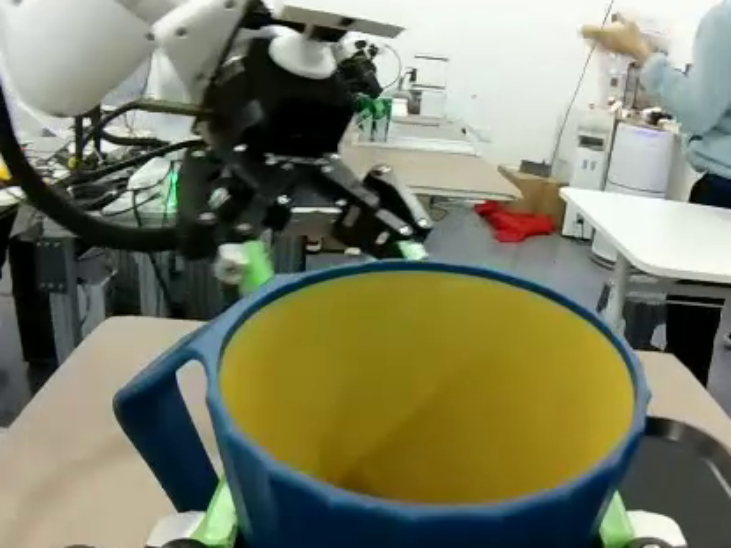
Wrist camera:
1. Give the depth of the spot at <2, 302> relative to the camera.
265.8 cm
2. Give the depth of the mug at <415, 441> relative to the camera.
14.0 cm
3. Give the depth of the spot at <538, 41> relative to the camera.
426.8 cm
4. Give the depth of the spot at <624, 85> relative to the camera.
425.1 cm
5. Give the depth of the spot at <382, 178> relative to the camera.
38.9 cm
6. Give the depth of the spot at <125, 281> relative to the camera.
215.3 cm
